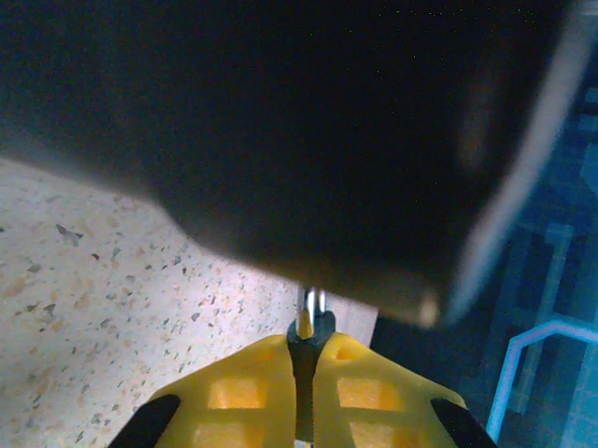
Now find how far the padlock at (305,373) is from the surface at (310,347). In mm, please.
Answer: ~6 mm.
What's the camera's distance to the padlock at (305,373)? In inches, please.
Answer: ~3.2 in.
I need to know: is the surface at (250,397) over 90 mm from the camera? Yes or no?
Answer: No.
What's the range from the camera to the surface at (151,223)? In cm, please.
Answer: ~9.8 cm.
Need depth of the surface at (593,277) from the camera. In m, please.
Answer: ~0.535 m.
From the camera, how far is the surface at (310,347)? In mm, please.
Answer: ~82 mm.
